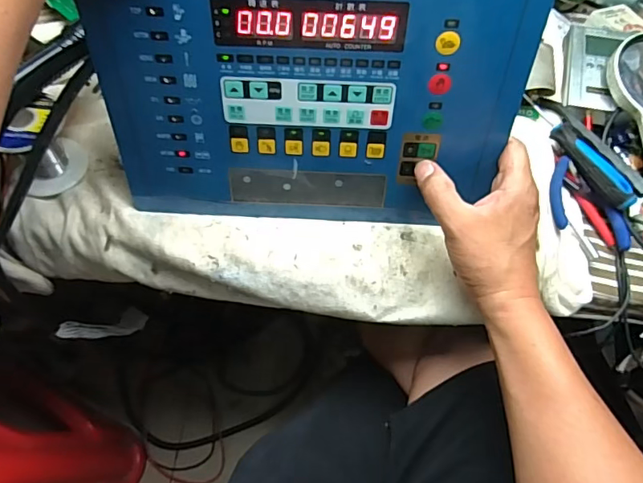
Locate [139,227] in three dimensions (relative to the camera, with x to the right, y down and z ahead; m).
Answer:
(-0.159, -0.013, 0.430)

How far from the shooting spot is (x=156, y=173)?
1.359 feet

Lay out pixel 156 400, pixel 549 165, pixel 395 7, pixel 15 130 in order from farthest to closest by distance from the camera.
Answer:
pixel 156 400, pixel 549 165, pixel 15 130, pixel 395 7

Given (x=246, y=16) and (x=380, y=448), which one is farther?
(x=380, y=448)

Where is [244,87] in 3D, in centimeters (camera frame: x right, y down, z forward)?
(-5.6, -11.2, 35.2)

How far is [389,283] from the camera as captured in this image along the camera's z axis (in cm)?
43.0

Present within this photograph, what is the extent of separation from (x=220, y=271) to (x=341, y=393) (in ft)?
0.680

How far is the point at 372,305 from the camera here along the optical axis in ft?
1.433

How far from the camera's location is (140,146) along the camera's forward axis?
1.301ft

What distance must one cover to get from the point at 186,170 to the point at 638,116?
40.4 centimetres

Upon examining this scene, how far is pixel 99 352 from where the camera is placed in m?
1.029

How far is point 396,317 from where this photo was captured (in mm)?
437

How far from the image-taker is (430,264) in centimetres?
42.7

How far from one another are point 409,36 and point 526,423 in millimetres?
269

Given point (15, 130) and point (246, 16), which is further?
point (15, 130)

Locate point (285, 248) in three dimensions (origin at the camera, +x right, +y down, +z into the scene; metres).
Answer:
(-0.031, 0.006, 0.429)

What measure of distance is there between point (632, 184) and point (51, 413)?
883 millimetres

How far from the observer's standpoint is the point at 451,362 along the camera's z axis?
49.8cm

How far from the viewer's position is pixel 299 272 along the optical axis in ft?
1.408

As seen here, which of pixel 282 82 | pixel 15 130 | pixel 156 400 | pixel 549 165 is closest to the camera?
pixel 282 82

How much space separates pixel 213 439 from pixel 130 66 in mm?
826

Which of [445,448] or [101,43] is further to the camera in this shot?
[445,448]

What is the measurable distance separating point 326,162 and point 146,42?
158 mm
